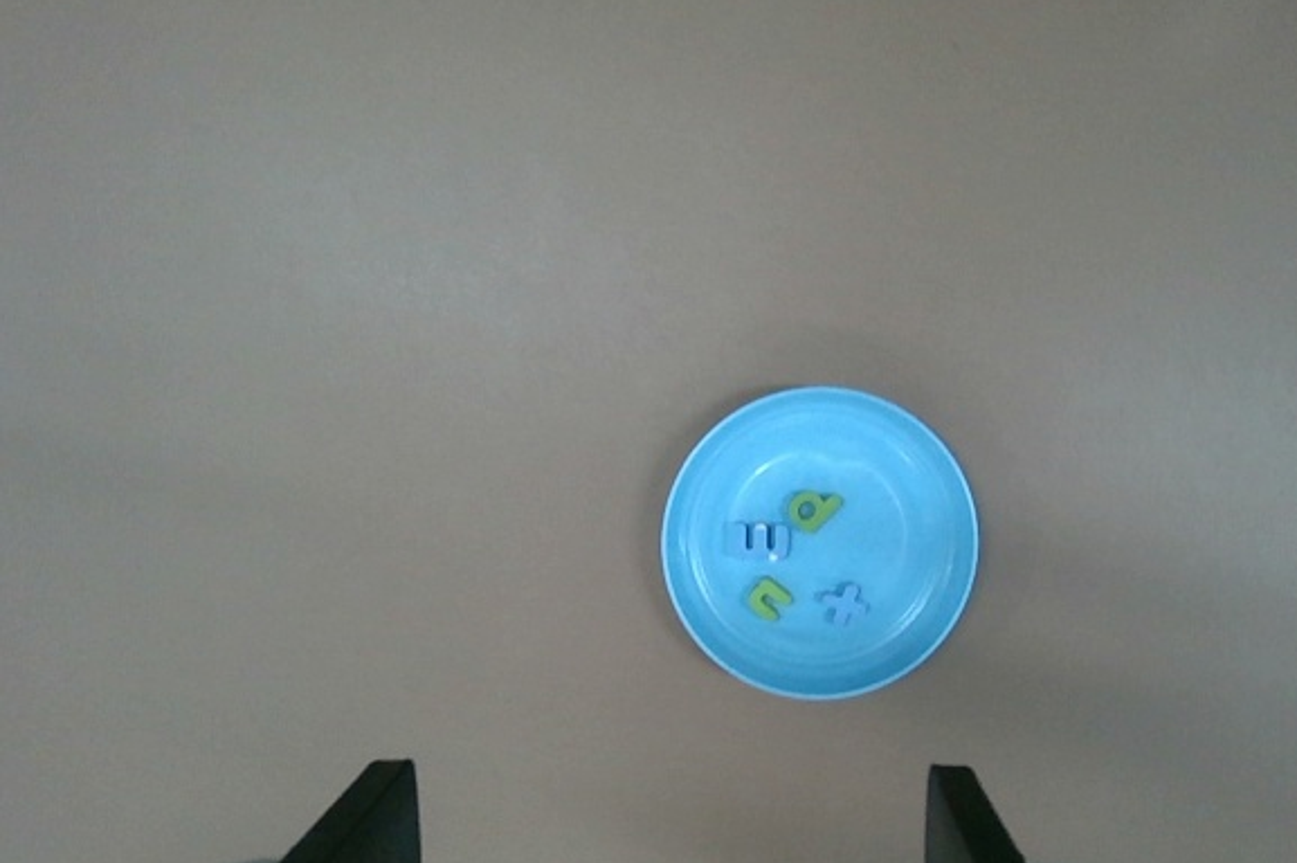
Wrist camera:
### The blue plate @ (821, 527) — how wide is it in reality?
20.0cm

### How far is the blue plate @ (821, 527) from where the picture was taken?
57.2cm

